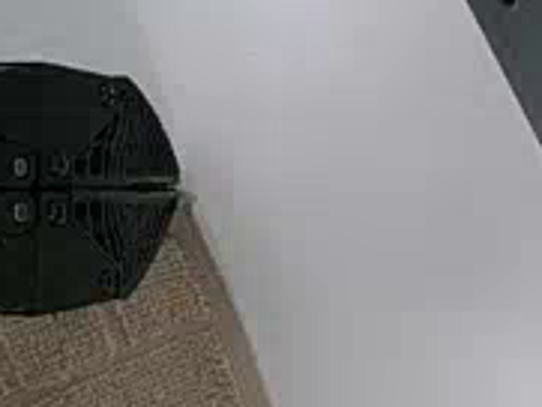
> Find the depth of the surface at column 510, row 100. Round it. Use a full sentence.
The camera is separated from the surface at column 510, row 100 by 0.26 m.
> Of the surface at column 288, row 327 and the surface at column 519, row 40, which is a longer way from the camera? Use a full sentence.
Looking at the surface at column 288, row 327 and the surface at column 519, row 40, the one further back is the surface at column 519, row 40.
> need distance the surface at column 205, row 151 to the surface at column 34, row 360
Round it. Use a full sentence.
The 3D distance between the surface at column 205, row 151 and the surface at column 34, row 360 comes to 0.08 m.
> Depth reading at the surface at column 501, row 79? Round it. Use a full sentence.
The surface at column 501, row 79 lies at roughly 0.26 m from the camera.
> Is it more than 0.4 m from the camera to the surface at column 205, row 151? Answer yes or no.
No
